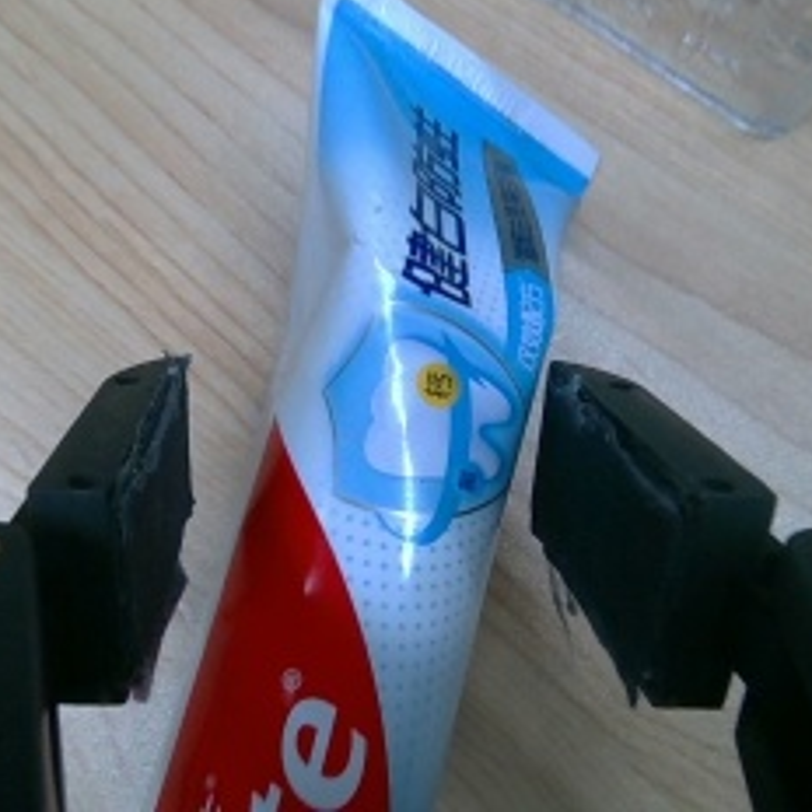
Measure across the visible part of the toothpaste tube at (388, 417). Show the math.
True size ≈ 3.2 cm
Edge pixels: (275, 394), (518, 444)
Apparent size = √((518 - 275)² + (444 - 394)²) = 248 px
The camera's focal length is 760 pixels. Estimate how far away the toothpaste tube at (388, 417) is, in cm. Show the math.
Depth = focal length × true size / apparent size = 760 × 3.2 / 248 = 9.8 cm
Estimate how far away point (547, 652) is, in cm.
11.9
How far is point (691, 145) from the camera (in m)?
0.140
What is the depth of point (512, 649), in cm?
12.0
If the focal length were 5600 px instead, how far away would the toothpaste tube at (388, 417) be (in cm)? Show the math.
Depth = focal length × true size / apparent size = 5600 × 3.2 / 248 = 72.3 cm
